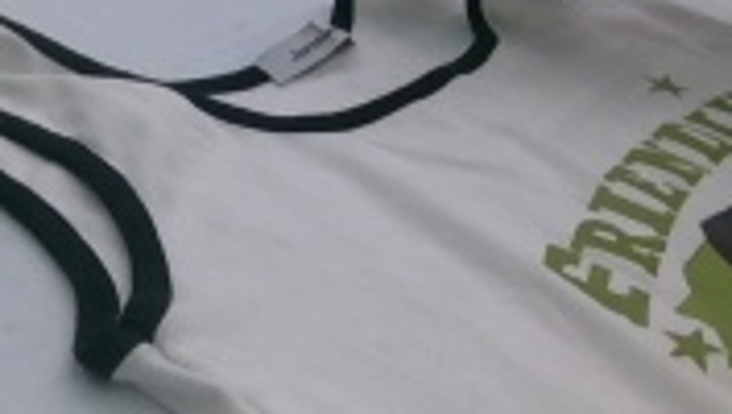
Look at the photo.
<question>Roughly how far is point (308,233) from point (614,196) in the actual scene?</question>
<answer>~10.1 cm.</answer>
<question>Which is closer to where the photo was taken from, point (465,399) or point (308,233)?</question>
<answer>Point (465,399).</answer>
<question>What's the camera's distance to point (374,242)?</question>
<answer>~24.4 cm.</answer>
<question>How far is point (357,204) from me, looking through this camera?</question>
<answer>~25.9 cm.</answer>
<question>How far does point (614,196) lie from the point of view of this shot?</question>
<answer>~28.5 cm.</answer>
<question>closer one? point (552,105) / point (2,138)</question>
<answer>Point (2,138).</answer>
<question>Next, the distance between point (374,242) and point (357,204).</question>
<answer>~1.8 cm.</answer>
